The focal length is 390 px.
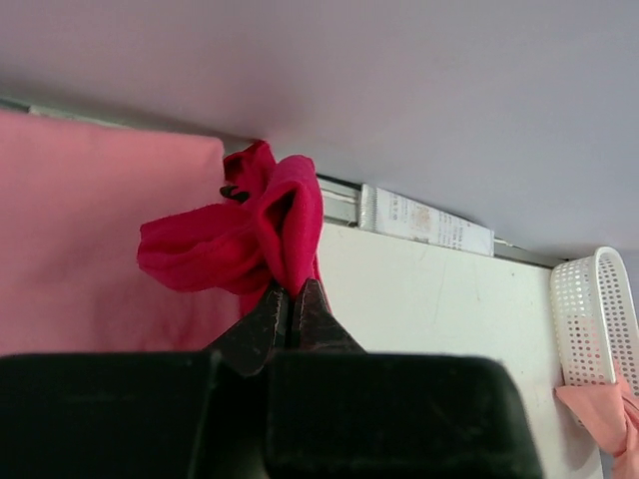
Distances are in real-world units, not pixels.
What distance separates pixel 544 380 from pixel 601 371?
0.091m

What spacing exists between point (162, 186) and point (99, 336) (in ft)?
0.333

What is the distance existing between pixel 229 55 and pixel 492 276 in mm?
525

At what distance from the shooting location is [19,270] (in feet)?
0.673

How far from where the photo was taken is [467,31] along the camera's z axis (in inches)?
7.83

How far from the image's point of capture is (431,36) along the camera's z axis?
20.3cm

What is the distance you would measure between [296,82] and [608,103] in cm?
21.3

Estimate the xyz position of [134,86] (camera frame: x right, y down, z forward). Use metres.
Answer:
(-0.112, -0.099, 0.244)

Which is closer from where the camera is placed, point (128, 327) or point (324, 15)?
point (324, 15)

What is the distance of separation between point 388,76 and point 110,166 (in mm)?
181

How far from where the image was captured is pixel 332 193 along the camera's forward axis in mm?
426

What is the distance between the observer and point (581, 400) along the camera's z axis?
25.97 inches

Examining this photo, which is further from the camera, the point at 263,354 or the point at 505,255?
the point at 505,255

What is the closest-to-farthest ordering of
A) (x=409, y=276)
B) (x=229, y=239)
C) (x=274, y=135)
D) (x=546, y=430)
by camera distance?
(x=229, y=239)
(x=274, y=135)
(x=409, y=276)
(x=546, y=430)

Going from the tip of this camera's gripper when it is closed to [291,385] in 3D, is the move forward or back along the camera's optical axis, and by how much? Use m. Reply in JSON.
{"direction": "back", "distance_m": 0.115}

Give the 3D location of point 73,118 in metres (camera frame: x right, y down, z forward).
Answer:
(-0.170, -0.089, 0.277)

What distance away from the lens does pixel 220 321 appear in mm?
261

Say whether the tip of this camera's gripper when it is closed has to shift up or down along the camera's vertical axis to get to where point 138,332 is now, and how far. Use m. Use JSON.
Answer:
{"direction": "down", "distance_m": 0.038}

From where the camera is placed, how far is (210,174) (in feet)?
0.936

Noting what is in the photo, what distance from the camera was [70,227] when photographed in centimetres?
22.3

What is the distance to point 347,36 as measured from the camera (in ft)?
0.667

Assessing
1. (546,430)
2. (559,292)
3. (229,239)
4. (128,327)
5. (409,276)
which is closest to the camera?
(229,239)

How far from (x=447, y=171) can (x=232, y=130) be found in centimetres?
22.4

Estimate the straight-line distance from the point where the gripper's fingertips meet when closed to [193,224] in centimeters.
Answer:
5.1

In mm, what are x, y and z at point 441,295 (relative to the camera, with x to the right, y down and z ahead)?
(166, 67, 500)

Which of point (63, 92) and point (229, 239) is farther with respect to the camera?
point (63, 92)

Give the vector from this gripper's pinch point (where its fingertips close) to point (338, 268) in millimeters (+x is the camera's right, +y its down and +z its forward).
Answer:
(32, 8, 237)
